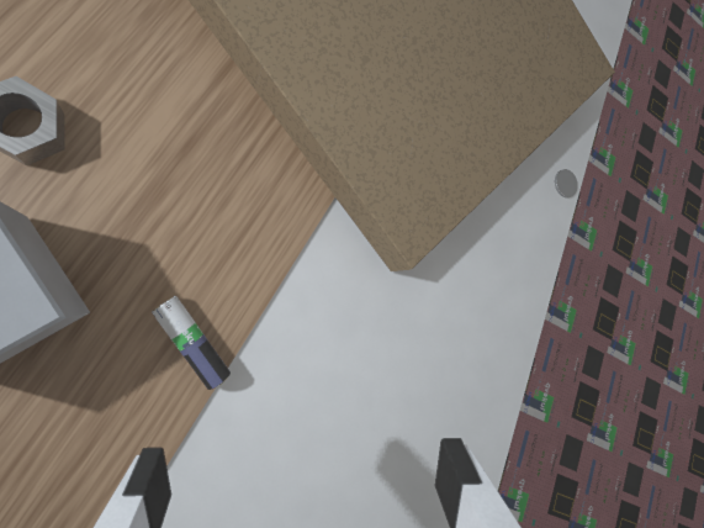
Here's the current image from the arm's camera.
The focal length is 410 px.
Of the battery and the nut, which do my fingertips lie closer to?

the battery

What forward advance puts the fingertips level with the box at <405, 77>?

roughly 17.9 centimetres

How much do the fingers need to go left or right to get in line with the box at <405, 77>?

6.5 centimetres right

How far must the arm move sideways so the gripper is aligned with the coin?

20.9 centimetres right

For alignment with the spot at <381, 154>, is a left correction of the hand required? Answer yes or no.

no

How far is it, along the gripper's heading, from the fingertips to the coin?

roughly 22.4 centimetres

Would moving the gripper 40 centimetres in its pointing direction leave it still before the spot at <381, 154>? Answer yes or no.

no

